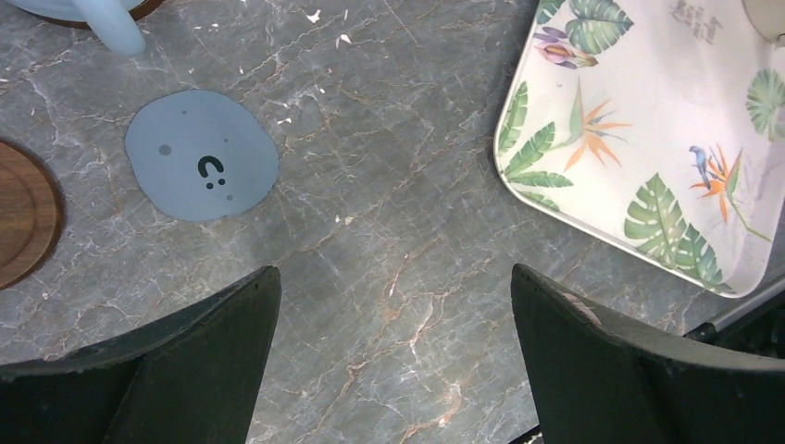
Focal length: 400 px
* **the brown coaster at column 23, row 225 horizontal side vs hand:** left
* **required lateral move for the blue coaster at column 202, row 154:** left
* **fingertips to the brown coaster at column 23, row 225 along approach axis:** 2.4 inches
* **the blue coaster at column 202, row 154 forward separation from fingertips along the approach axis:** 4.5 inches
